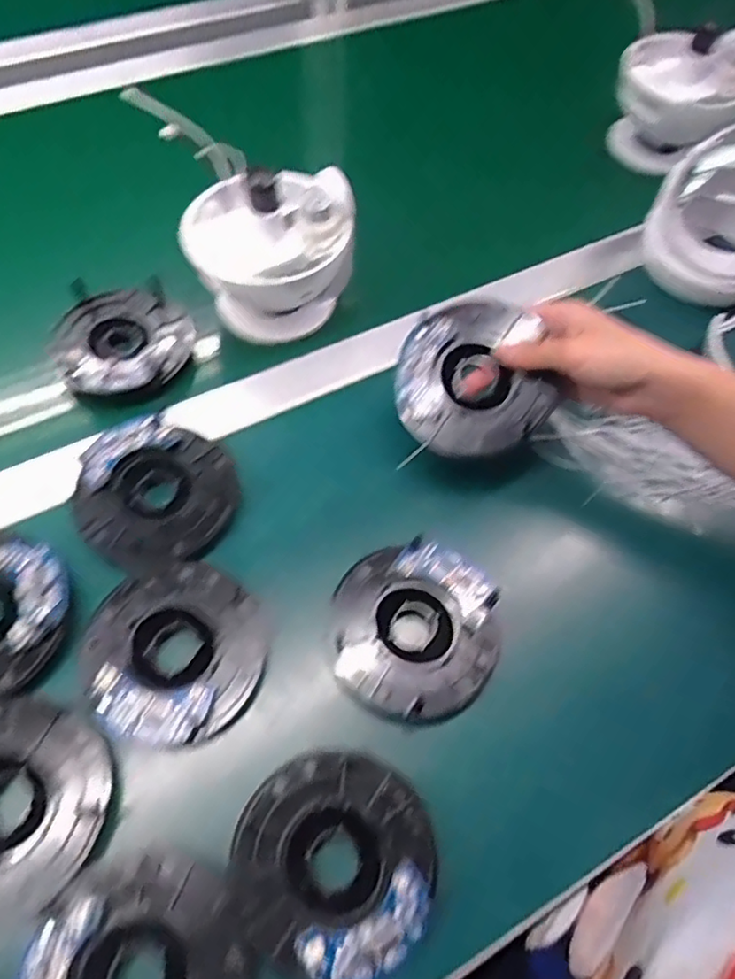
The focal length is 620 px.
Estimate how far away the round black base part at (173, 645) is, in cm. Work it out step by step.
Endpoints: (78, 656), (268, 656)
Actual size: about 11.0 cm
Size in the image = 268 - 78 = 190 px
Distance from the camera = focal length * actual size / size in the image = 620 * 11.0 / 190 = 35.9 cm
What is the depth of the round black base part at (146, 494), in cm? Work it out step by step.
Endpoints: (70, 499), (241, 498)
Actual size: about 11.0 cm
Size in the image = sqrt((241 - 70)^2 + (499 - 498)^2) = 171 px
Distance from the camera = focal length * actual size / size in the image = 620 * 11.0 / 171 = 39.9 cm
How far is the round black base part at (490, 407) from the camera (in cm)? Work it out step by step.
Endpoints: (393, 388), (566, 386)
Actual size: about 11.4 cm
Size in the image = sqrt((566 - 393)^2 + (388 - 386)^2) = 173 px
Distance from the camera = focal length * actual size / size in the image = 620 * 11.4 / 173 = 40.9 cm
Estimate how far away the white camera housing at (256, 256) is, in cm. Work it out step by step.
Endpoints: (264, 170), (264, 345)
Actual size: about 13.3 cm
Size in the image = 345 - 170 = 175 px
Distance from the camera = focal length * actual size / size in the image = 620 * 13.3 / 175 = 47.1 cm
